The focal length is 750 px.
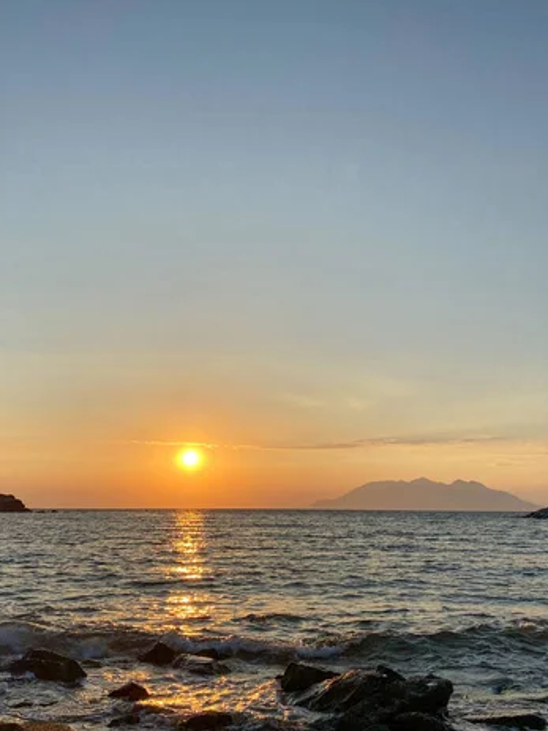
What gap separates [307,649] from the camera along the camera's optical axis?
69.4 feet

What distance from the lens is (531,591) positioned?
35.7 m

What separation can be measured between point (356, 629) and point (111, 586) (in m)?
15.3

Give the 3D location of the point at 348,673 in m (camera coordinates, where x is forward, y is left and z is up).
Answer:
(15.99, -1.54, -6.45)

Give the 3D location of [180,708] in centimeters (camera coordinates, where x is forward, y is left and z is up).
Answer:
(1532, 189, -691)

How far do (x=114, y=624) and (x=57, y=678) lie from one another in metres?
7.44

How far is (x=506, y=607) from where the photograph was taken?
30.3 meters

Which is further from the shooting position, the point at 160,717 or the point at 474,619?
the point at 474,619

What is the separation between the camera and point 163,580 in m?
38.8

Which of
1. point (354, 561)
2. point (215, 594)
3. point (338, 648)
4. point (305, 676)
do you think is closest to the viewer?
point (305, 676)

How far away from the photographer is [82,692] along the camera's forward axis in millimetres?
16491

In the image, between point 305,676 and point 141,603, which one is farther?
point 141,603

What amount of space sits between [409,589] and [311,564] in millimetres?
14521

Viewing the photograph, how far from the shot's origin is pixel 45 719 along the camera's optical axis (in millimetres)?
14161

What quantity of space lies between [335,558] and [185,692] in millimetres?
38955

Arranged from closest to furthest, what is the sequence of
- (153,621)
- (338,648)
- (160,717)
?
(160,717), (338,648), (153,621)

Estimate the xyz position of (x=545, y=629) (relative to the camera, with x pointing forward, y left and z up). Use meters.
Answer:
(24.51, -8.62, -8.40)

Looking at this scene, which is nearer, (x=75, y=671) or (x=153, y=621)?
(x=75, y=671)

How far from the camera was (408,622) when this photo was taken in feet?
84.6

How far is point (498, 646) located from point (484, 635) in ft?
4.09

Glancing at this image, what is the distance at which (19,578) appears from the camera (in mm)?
38267

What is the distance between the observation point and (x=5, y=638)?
21696mm

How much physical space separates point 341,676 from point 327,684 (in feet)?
1.21
